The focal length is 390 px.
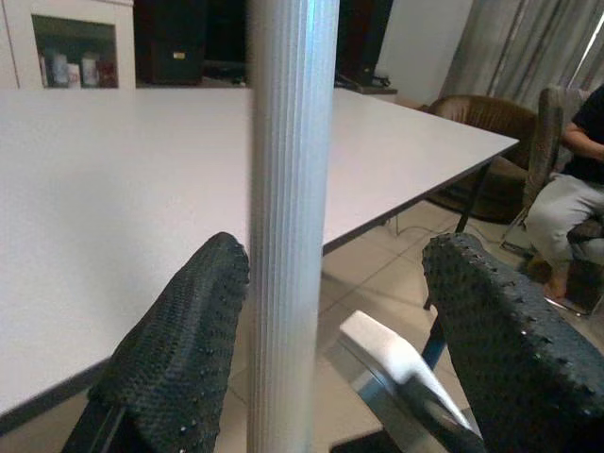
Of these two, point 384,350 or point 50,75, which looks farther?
point 50,75

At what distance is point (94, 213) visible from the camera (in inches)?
14.77

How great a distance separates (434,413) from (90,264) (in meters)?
0.289

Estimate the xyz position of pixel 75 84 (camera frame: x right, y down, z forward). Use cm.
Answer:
(-71.5, -43.9, 115.4)

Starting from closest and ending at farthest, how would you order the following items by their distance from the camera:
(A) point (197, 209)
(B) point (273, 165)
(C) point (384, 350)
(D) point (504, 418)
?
(D) point (504, 418) → (B) point (273, 165) → (C) point (384, 350) → (A) point (197, 209)

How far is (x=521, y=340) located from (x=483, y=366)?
12 millimetres

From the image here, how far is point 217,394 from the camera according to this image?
7.0cm

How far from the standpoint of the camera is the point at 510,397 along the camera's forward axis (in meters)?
0.065

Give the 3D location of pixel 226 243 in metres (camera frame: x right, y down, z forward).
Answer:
(-0.019, 0.004, 0.089)

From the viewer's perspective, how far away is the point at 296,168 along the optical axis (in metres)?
0.097

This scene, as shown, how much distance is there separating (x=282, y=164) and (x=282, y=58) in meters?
0.025

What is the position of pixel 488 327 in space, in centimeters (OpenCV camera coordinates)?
(3.5, 1.9, 7.2)

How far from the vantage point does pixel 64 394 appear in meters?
0.216

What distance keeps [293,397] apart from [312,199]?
0.211 ft

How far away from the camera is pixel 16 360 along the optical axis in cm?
22.3

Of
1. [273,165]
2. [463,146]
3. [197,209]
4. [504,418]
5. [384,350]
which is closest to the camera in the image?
[504,418]

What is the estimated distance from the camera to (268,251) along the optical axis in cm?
10.3

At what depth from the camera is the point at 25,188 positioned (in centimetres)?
39.3

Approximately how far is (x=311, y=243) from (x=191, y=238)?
28.7 centimetres

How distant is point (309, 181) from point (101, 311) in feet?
0.777

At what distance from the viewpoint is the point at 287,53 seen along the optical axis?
84 mm

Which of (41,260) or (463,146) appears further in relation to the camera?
(463,146)

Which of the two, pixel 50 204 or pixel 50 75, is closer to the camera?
pixel 50 204
